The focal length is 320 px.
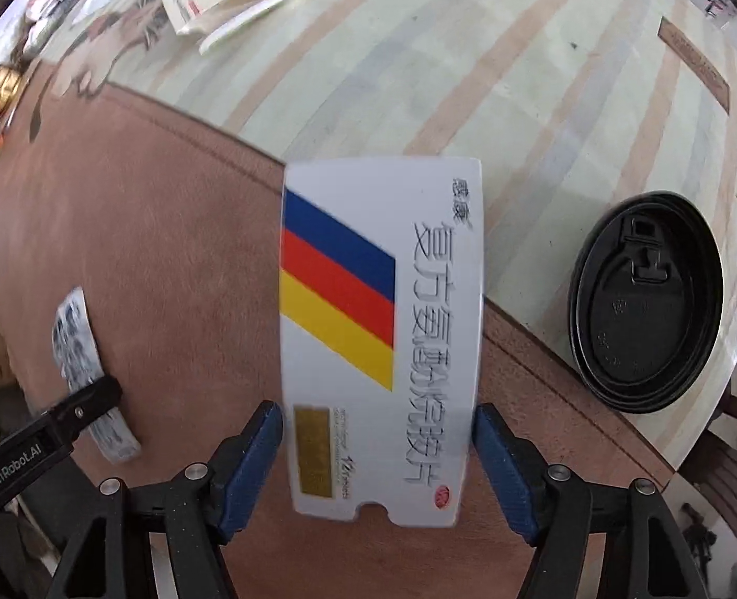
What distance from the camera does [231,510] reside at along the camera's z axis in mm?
62

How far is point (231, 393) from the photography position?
0.145m

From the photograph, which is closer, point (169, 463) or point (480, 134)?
point (480, 134)

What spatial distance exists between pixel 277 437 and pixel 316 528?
0.091 metres

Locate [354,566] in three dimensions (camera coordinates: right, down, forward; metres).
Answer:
(-0.009, 0.162, 0.147)

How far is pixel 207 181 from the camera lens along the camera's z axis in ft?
0.477

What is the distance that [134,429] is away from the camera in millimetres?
162

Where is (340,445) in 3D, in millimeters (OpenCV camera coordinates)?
(-11, 57, 116)

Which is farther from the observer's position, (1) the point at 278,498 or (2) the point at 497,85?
(1) the point at 278,498

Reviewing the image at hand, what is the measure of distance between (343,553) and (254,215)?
19.3cm

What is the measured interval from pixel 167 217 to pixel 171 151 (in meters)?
0.042

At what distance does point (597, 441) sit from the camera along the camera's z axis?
0.123 metres

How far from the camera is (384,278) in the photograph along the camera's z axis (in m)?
0.109

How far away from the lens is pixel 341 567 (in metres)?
0.148

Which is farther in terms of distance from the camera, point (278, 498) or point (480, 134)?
point (278, 498)

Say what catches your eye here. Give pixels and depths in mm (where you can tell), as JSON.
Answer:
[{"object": "blister pack", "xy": [90, 375]}, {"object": "white medicine box", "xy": [383, 333], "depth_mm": 111}, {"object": "black cup lid", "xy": [645, 302]}, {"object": "striped tablecloth", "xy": [482, 72], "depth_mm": 122}]

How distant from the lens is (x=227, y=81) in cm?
13.9

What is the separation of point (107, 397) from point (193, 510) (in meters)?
0.158
